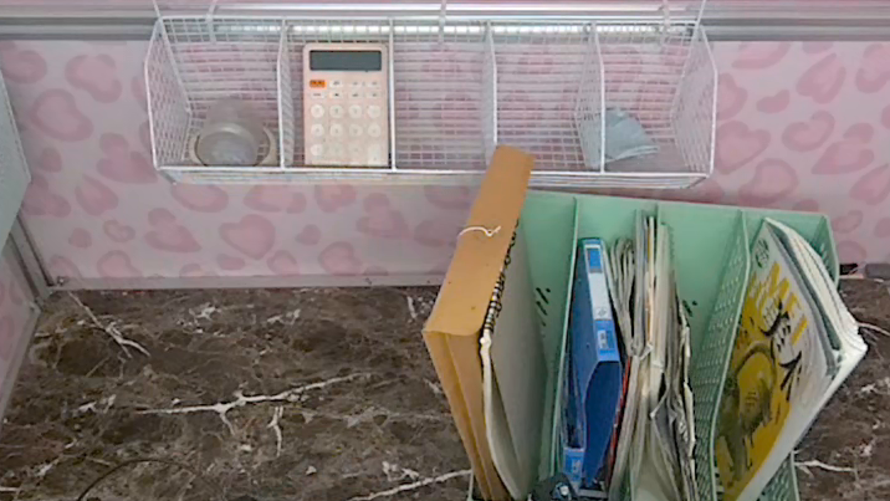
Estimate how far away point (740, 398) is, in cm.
98.8
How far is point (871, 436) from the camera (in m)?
1.07
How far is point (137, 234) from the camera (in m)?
1.22
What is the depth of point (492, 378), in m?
0.84
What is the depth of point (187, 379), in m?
1.13
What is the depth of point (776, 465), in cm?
93.6
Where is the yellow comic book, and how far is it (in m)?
(804, 333), 0.844 m
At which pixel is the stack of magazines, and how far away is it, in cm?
(658, 326), 89.4 cm
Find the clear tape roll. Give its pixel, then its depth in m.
(214, 143), 0.985 m
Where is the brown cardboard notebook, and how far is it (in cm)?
(454, 332), 73.4 cm
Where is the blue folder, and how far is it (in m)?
(592, 446), 0.974 m
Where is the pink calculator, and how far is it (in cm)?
(344, 102), 95.9 cm
